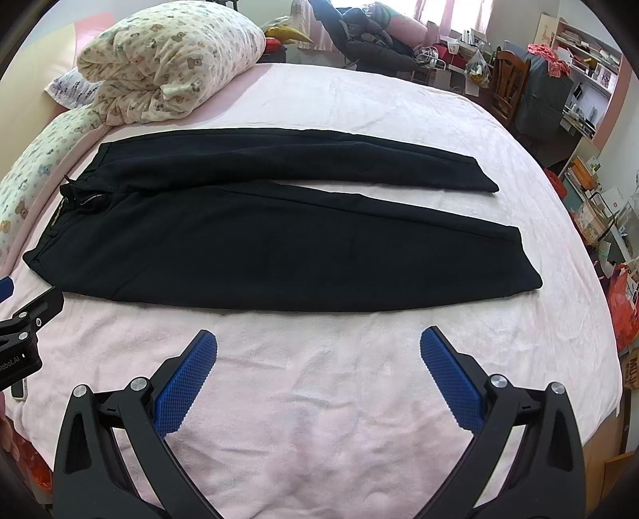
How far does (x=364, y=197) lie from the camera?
35.5 cm

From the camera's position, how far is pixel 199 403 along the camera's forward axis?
0.188 m

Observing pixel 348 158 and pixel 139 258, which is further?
pixel 348 158

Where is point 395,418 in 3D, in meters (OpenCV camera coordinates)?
(0.075, 0.156, 0.196)

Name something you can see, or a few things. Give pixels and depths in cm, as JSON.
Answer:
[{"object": "cuffs", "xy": [523, 260], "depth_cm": 31.8}]

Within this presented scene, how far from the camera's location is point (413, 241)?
1.048 feet

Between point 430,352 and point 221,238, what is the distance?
0.887 ft

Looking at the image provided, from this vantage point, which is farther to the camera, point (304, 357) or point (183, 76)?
point (183, 76)

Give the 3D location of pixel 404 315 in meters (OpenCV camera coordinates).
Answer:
(0.098, 0.063, 0.263)

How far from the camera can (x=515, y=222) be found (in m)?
0.385

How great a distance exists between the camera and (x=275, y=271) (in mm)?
275

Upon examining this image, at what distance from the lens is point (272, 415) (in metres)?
0.192

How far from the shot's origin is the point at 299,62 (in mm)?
1655

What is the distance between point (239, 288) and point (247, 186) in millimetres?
169

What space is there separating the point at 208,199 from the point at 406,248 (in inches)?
11.34

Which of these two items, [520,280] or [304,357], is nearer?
[304,357]

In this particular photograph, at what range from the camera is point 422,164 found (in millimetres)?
411

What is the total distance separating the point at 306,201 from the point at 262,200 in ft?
0.204
